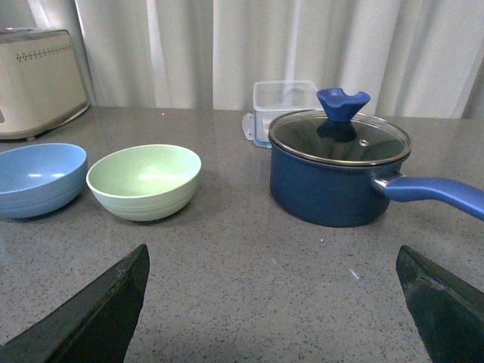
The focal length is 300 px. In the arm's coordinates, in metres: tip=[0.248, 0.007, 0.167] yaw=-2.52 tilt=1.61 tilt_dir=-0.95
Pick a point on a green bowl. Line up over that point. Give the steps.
Green bowl: at (147, 181)
Going straight down, the gripper lands: below the picture
Gap right in the picture ≈ -0.146 m
Gap up in the picture ≈ 0.293 m
Picture right, in the arm's axes = (cos(yaw), sin(yaw)) = (cos(-2.52), sin(-2.52)) = (-0.813, -0.582)
Picture up, in the arm's axes = (-sin(yaw), cos(yaw)) = (0.582, -0.813)
Move = gap right · picture right + gap up · picture up = -0.146 · (-0.813, -0.582) + 0.293 · (0.582, -0.813) = (0.289, -0.153) m
Goal = tip + move = (0.248, 0.007) + (0.289, -0.153) = (0.537, -0.146) m
Length of the move = √(0.289² + (-0.153)²) = 0.327 m
Lined up already (within 0.02 m)? 0.327 ≥ 0.02, so no
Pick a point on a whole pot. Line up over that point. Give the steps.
Whole pot: at (327, 183)
Going straight down, the gripper lands: below the picture
Gap right in the picture ≈ 0.078 m
Gap up in the picture ≈ 0.206 m
Picture right, in the arm's axes = (cos(yaw), sin(yaw)) = (cos(-2.52), sin(-2.52)) = (-0.813, -0.582)
Picture up, in the arm's axes = (-sin(yaw), cos(yaw)) = (0.582, -0.813)
Move = gap right · picture right + gap up · picture up = 0.078 · (-0.813, -0.582) + 0.206 · (0.582, -0.813) = (0.056, -0.213) m
Goal = tip + move = (0.248, 0.007) + (0.056, -0.213) = (0.304, -0.206) m
Length of the move = √(0.056² + (-0.213)²) = 0.220 m
Lined up already (within 0.02 m)? 0.220 ≥ 0.02, so no
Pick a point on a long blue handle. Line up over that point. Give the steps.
Long blue handle: at (464, 197)
Going straight down, the gripper lands: below the picture
Gap right in the picture ≈ 0.170 m
Gap up in the picture ≈ 0.132 m
Picture right, in the arm's axes = (cos(yaw), sin(yaw)) = (cos(-2.52), sin(-2.52)) = (-0.813, -0.582)
Picture up, in the arm's axes = (-sin(yaw), cos(yaw)) = (0.582, -0.813)
Move = gap right · picture right + gap up · picture up = 0.170 · (-0.813, -0.582) + 0.132 · (0.582, -0.813) = (-0.061, -0.206) m
Goal = tip + move = (0.248, 0.007) + (-0.061, -0.206) = (0.187, -0.199) m
Length of the move = √((-0.061)² + (-0.206)²) = 0.215 m
Lined up already (within 0.02 m)? 0.215 ≥ 0.02, so no
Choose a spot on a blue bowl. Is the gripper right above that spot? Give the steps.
Blue bowl: at (42, 175)
Going straight down, the gripper lands: below the picture
Gap right in the picture ≈ -0.292 m
Gap up in the picture ≈ 0.294 m
Picture right, in the arm's axes = (cos(yaw), sin(yaw)) = (cos(-2.52), sin(-2.52)) = (-0.813, -0.582)
Picture up, in the arm's axes = (-sin(yaw), cos(yaw)) = (0.582, -0.813)
Move = gap right · picture right + gap up · picture up = -0.292 · (-0.813, -0.582) + 0.294 · (0.582, -0.813) = (0.409, -0.069) m
Goal = tip + move = (0.248, 0.007) + (0.409, -0.069) = (0.657, -0.062) m
Length of the move = √(0.409² + (-0.069)²) = 0.415 m
Lined up (within 0.02 m)? 0.415 ≥ 0.02, so no
